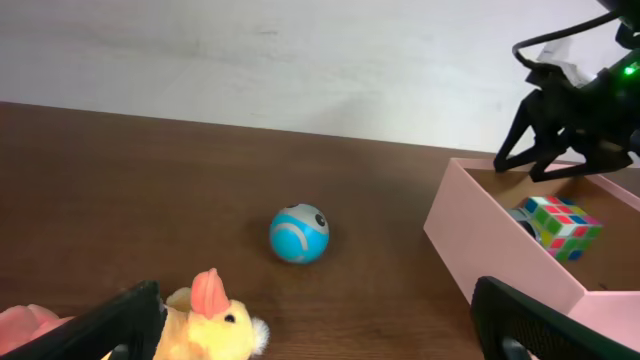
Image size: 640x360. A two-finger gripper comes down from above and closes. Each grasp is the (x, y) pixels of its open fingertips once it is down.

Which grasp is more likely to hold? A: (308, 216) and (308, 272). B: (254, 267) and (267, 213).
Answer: A

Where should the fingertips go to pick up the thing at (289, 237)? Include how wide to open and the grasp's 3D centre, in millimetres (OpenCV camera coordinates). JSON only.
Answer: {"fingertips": [[253, 234], [341, 240]], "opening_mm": 88, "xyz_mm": [-23, 56, 322]}

